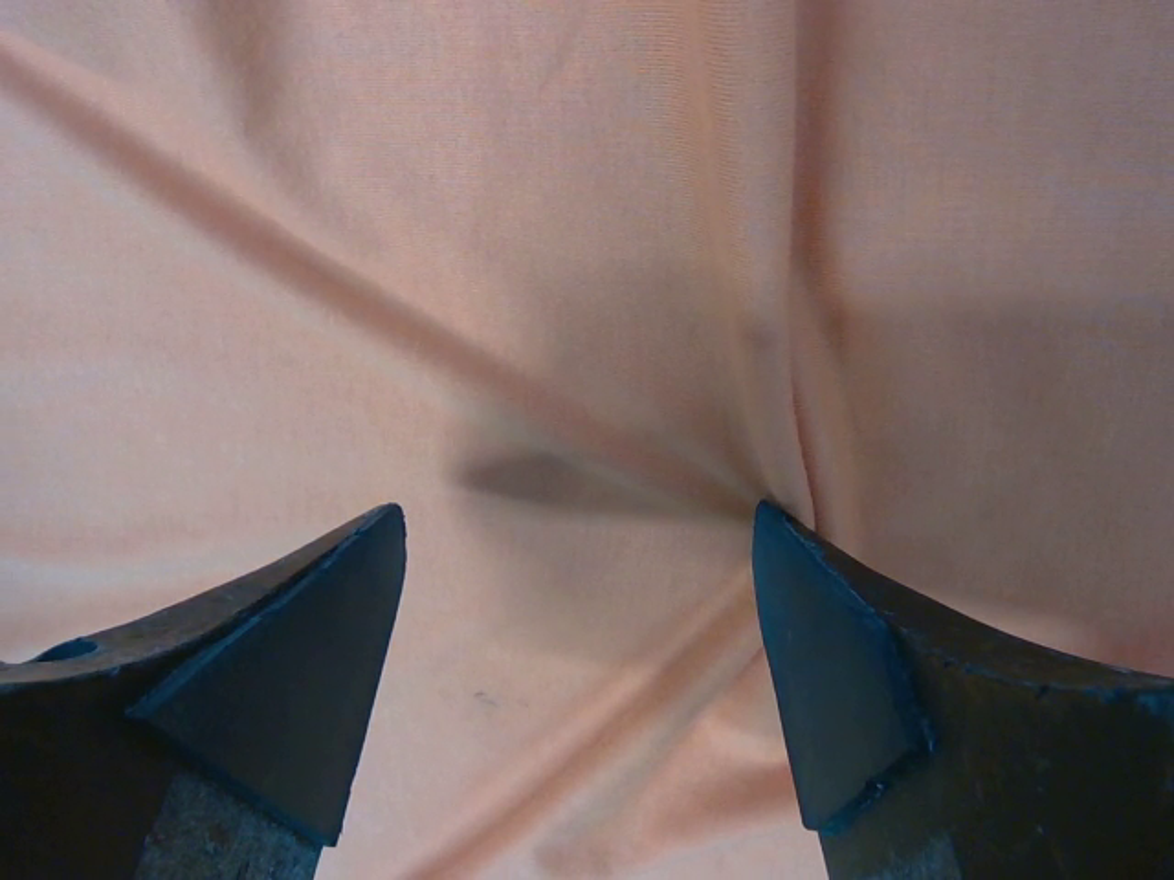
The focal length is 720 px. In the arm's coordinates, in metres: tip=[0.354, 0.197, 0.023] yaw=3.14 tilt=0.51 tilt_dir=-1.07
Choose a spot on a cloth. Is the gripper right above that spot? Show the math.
Cloth: pixel (587, 275)
Spot straight below the gripper: (591, 500)
Gap right in the picture: about 0.001 m
Gap up in the picture: about 0.050 m
Picture right, in the arm's axes = (cos(yaw), sin(yaw)) = (cos(3.14), sin(3.14)) = (-1.000, 0.002)
Picture up, in the arm's axes = (-sin(yaw), cos(yaw)) = (-0.002, -1.000)
Move = gap right * picture right + gap up * picture up = 0.001 * (-1.000, 0.002) + 0.050 * (-0.002, -1.000) = (-0.001, -0.050) m
Goal = tip + move = (0.354, 0.197) + (-0.001, -0.050) = (0.353, 0.147) m
Distance to move = sqrt((-0.001)^2 + (-0.050)^2) = 0.050 m
Lined up (within 0.02 m)? 0.050 >= 0.02, so no
